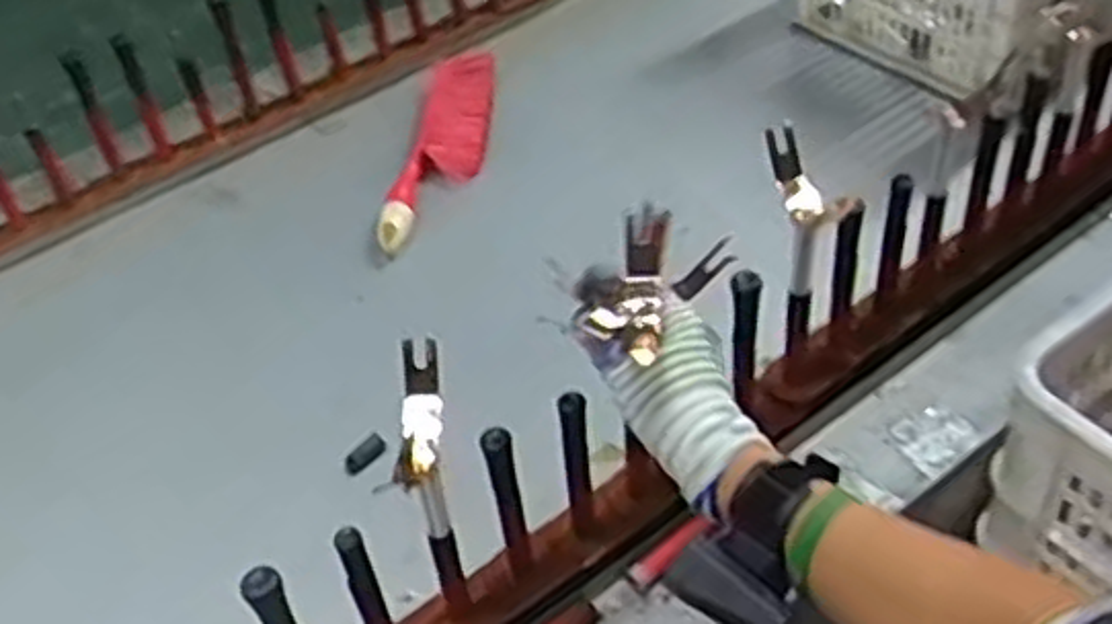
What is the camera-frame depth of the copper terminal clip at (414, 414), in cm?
66.0
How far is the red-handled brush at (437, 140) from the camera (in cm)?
114.3
